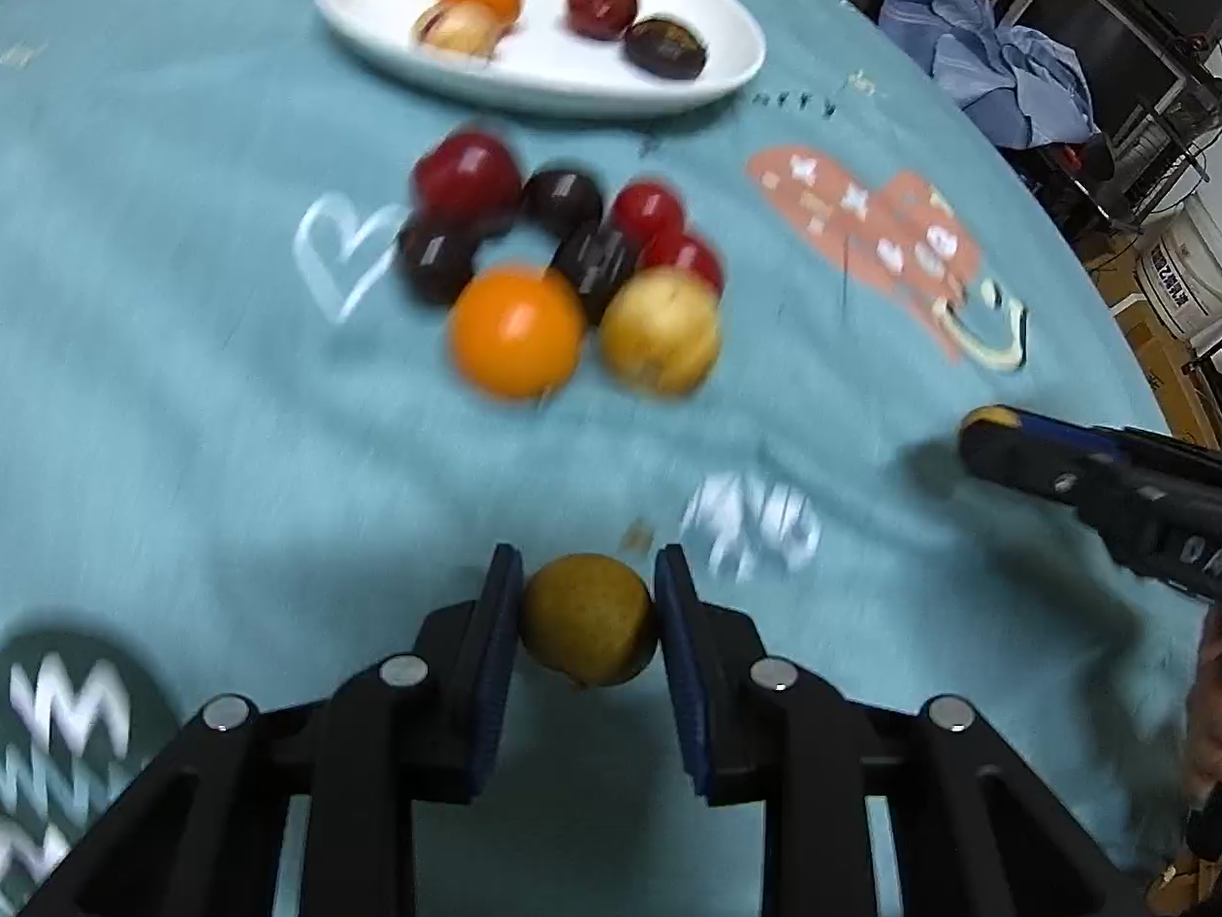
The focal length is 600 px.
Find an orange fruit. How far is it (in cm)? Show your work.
Location: (518, 324)
Edges: (448, 332), (585, 332)
Size in the image = 585 − 448 = 137 px
True size ≈ 3.9 cm
Depth = focal length × true size / size in the image = 600 × 3.9 / 137 = 17.1 cm
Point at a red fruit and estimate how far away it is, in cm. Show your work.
Location: (674, 249)
Edges: (647, 244), (722, 269)
Size in the image = √((722 − 647)² + (269 − 244)²) = 79 px
True size ≈ 2.8 cm
Depth = focal length × true size / size in the image = 600 × 2.8 / 79 = 21.3 cm
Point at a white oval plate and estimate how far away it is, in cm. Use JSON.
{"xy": [562, 83], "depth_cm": 21.6}
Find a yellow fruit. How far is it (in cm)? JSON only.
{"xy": [588, 617], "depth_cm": 10.5}
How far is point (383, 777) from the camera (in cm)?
5.5
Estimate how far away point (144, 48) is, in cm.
21.9
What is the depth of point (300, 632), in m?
0.13
